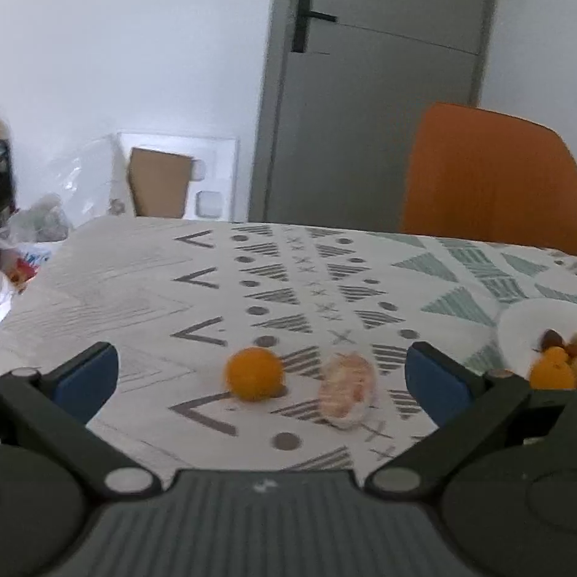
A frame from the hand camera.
Quick check: width of the orange at x=253, y=372? Tell me briefly. -> About 1.5 in.
What depth does the camera see the orange at x=253, y=372 at? Tell me briefly. -> Close to 11.5 in.
What distance is the white plate from the camera at? Tell me briefly. -> Looks like 14.5 in.
From the white plate at x=522, y=325, how far is the orange at x=253, y=372? Tell me briefly. -> Roughly 10.1 in.
